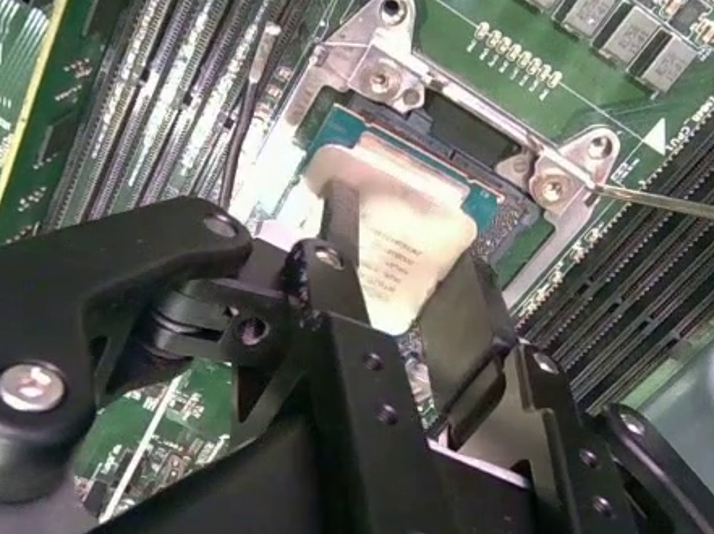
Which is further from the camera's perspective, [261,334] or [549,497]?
[261,334]

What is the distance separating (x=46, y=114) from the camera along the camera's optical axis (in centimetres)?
12.7

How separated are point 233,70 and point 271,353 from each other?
2.74 inches

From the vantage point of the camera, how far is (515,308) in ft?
0.56

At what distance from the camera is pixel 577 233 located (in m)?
0.16

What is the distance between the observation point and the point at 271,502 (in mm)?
68

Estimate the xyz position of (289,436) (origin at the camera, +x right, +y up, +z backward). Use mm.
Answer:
(-8, -21, -79)

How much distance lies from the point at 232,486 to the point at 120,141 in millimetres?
109

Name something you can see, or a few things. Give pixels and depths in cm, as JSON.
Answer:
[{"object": "cpu", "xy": [400, 228], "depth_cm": 15.2}]

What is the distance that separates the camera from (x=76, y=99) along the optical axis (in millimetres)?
138

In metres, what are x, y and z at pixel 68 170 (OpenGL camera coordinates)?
(-0.070, 0.023, -0.155)

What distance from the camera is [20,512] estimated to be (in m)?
0.06

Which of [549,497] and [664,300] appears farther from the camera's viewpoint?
[664,300]

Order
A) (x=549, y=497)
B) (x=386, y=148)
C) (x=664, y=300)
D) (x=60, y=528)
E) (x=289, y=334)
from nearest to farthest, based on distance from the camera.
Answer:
(x=60, y=528) < (x=549, y=497) < (x=289, y=334) < (x=386, y=148) < (x=664, y=300)

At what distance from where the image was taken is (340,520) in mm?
66

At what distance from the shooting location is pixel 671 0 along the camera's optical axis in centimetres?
13.3

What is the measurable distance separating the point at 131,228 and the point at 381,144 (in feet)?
0.22
